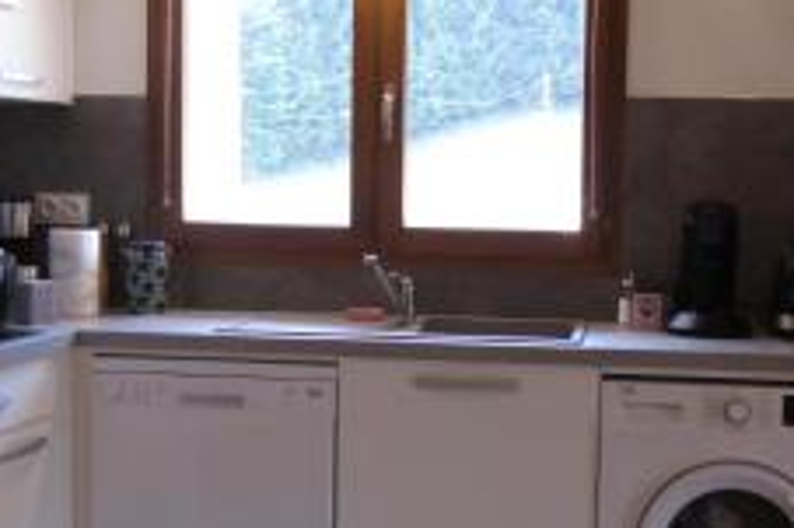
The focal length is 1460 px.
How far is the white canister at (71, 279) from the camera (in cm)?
379.1
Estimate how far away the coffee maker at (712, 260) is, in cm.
360.9
